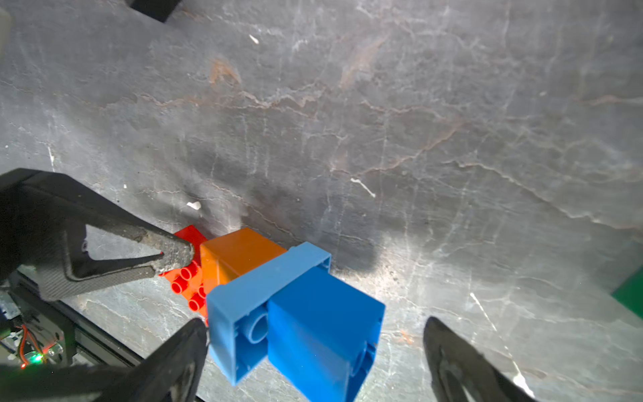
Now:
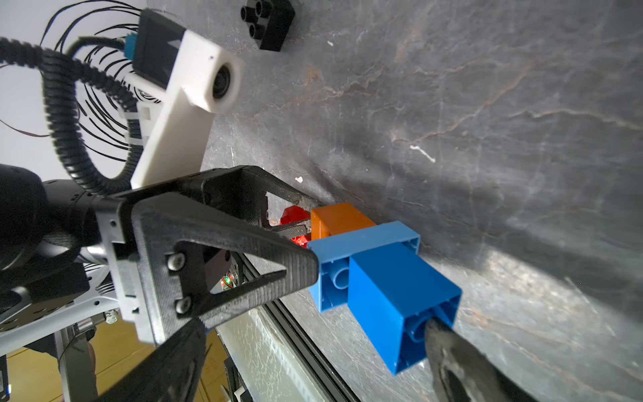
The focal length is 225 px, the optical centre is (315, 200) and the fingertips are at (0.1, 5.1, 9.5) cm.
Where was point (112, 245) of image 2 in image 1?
out of view
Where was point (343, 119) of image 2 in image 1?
[269, 137]
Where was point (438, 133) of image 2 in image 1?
[380, 169]
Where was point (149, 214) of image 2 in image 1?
out of view
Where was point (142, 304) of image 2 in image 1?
out of view
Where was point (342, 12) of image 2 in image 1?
[273, 6]
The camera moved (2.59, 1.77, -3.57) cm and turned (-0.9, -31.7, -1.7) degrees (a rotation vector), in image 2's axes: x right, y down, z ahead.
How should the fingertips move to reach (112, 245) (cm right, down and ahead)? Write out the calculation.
Match in image 1: out of view, so can't triangulate
Depth by eye: about 10.4 cm
Right of the camera = (x - centre x) * depth / focal length = (112 - 315) * 10.4 / 225 = -9.4 cm
Down from the camera = (y - centre y) * depth / focal length = (245 - 200) * 10.4 / 225 = 2.1 cm
Offset = (right, down, depth) - fingertips = (-9.4, 2.1, 10.4) - (0.1, 5.1, 9.5) = (-9.5, -3.0, 0.9) cm
Between the fingers? no
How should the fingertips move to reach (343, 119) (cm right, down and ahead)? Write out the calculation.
Match in image 1: (269, 137)
Lens distortion: small
Without the rotation = (269, 137) rotated by (0.9, 31.7, 1.7) degrees = (400, 131)
Disparity in x = 400 - 343 = 57 px
Pixels from centre = 400 - 315 = 85 px
Depth = (focal length * move right - pixels from centre * move ahead) / disparity = (225 * 2.59 - 85 * (-3.57)) / 57 = (582.75 - (-303.45)) / 57 = 886.2 / 57 = 15.5 cm
Right of the camera: about 2.0 cm
Down from the camera: about -5.2 cm
Offset = (right, down, depth) - fingertips = (2.0, -5.2, 15.5) - (0.1, 5.1, 9.5) = (1.9, -10.3, 6.0) cm
Between the fingers? no
